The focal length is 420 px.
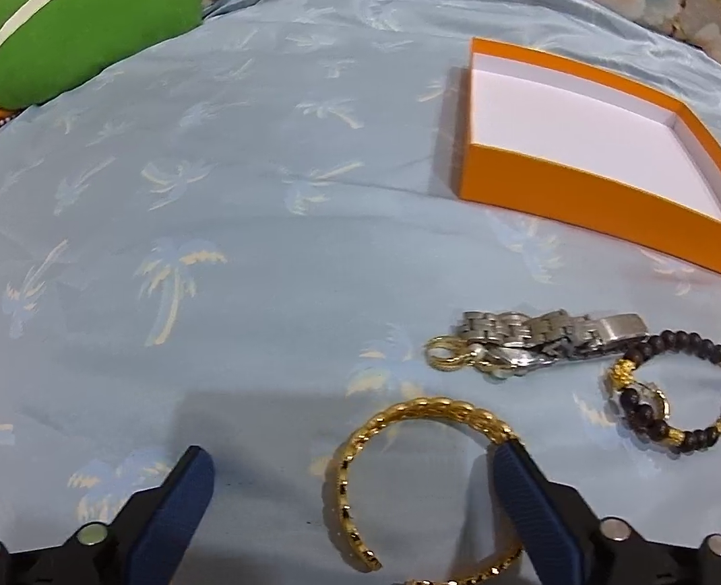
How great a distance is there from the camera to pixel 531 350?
0.438ft

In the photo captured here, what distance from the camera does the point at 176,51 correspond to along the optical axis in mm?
367

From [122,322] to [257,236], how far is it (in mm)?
67

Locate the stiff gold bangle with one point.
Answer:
(350, 475)

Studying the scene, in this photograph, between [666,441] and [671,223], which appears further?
[671,223]

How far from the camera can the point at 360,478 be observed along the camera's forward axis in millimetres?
109

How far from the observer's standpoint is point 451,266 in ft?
0.53

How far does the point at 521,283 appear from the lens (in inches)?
6.19

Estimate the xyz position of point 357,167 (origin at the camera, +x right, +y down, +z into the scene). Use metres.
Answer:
(-0.001, -0.065, 0.210)

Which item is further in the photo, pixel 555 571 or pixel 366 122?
pixel 366 122

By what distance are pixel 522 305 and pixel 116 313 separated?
0.16 meters

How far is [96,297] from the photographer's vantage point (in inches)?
6.08

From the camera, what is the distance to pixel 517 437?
11.4 cm

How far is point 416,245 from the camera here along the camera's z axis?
17.0 cm

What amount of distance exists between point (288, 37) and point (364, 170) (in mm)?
274

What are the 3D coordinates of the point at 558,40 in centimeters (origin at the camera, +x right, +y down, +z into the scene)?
(22.9, -29.9, 37.7)

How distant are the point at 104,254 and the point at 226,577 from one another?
0.15 meters

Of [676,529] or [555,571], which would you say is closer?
[555,571]
